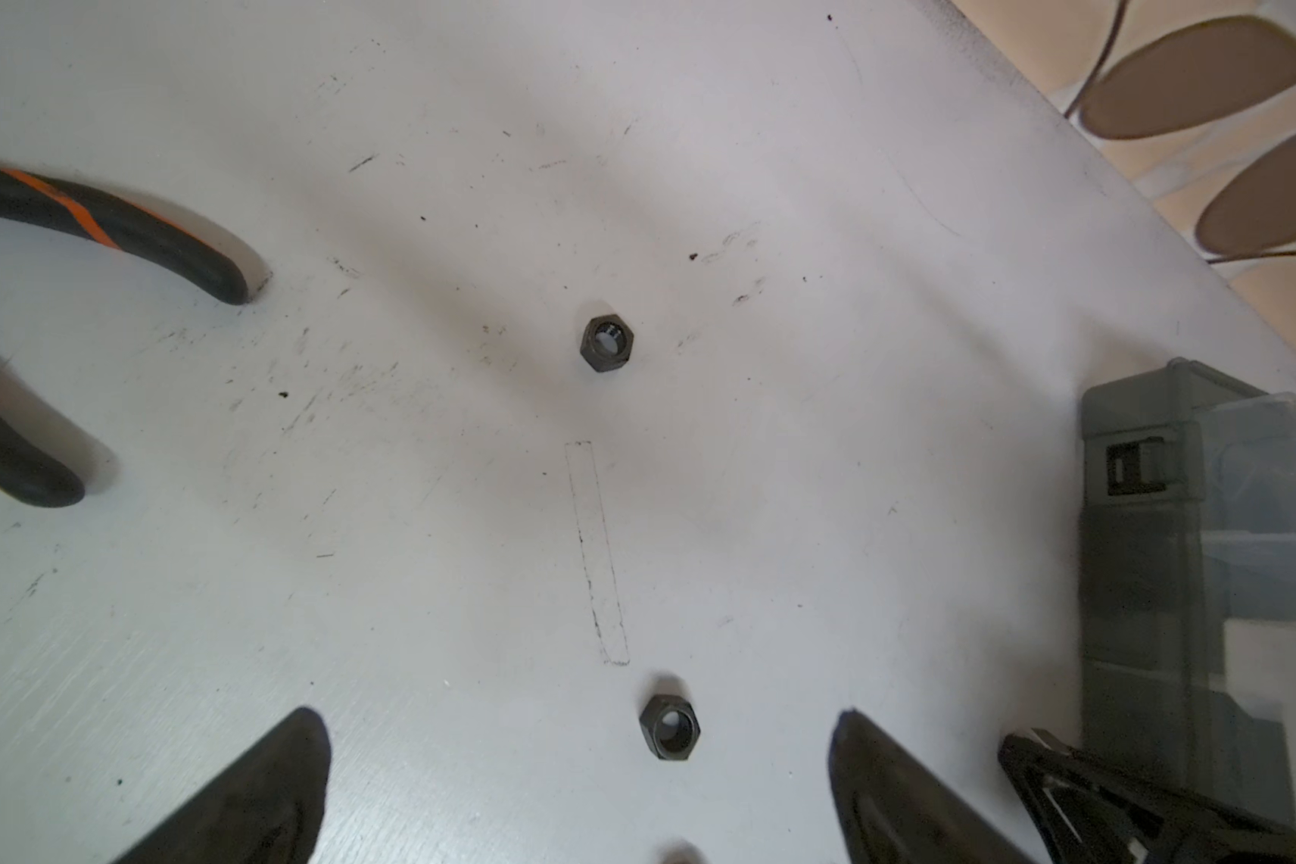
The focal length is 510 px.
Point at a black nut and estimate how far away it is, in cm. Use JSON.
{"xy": [670, 728], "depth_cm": 21.0}
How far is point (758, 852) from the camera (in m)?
0.215
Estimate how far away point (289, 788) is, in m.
0.083
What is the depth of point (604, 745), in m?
0.205
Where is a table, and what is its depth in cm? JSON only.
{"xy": [406, 551], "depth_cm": 19.6}
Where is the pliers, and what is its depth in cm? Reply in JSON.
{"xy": [91, 213], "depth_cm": 16.7}
